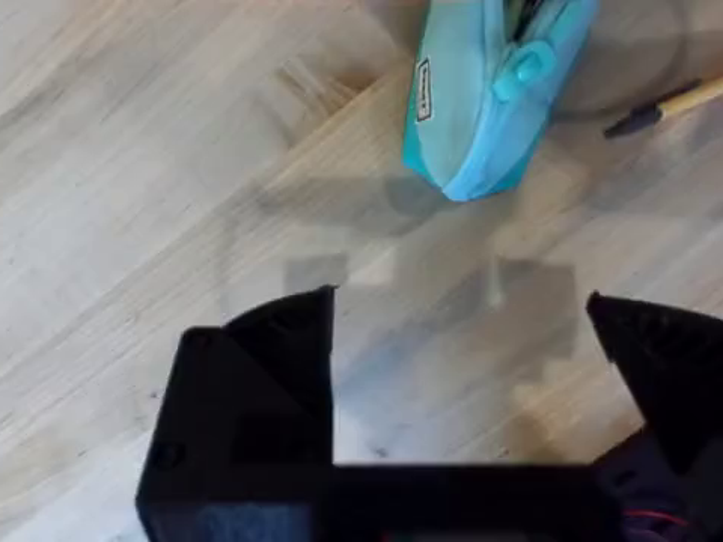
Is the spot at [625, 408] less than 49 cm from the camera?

yep

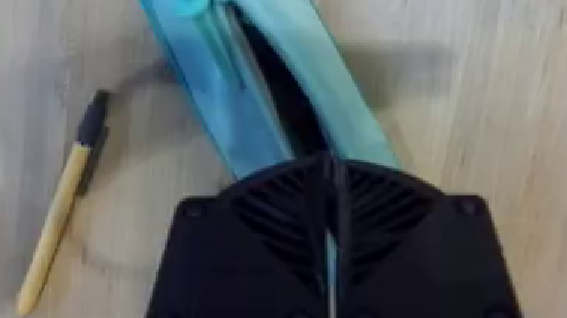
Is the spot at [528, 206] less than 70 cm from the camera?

yep

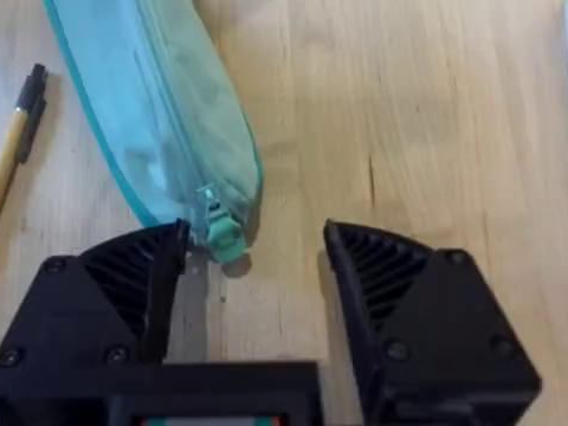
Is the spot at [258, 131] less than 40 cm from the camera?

yep

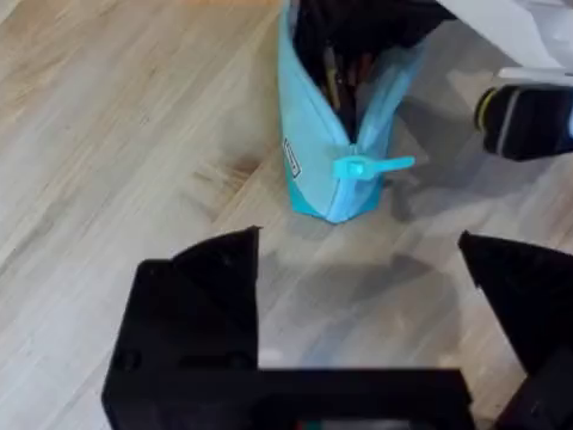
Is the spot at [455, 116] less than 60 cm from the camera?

yep

